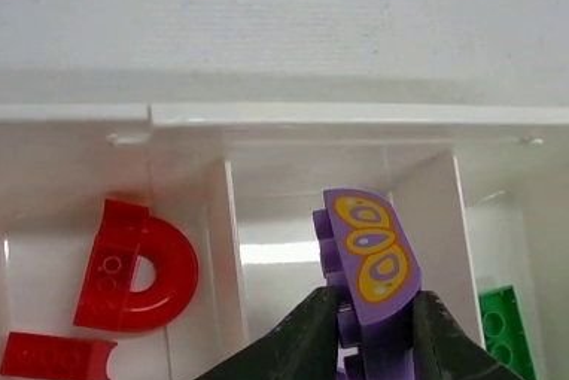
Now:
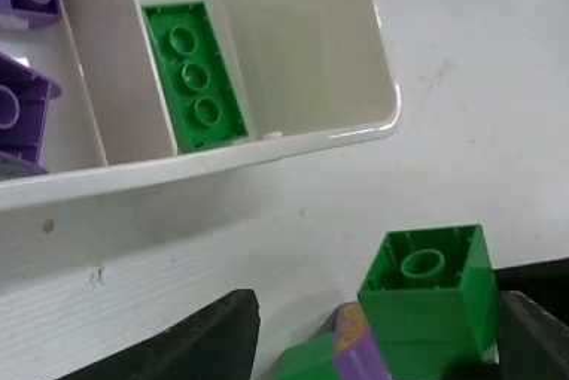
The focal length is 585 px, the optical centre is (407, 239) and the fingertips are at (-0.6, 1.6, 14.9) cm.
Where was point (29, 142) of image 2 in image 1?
out of view
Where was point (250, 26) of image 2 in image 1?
[556, 302]
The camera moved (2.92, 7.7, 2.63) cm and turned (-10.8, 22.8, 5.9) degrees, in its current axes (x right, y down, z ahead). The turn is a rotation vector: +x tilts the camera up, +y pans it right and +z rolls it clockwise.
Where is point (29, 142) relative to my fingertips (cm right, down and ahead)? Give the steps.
In image 1: out of view, so can't triangulate
Depth ~ 19.1 cm
Right of the camera ~ -12.5 cm
Down from the camera ~ -3.2 cm
From the fingertips = (right, down, depth) - fingertips = (-12.5, -3.2, 19.1) - (-0.6, 1.6, 14.9) = (-11.9, -4.8, 4.2) cm
Would the fingertips close on that exact spot? no
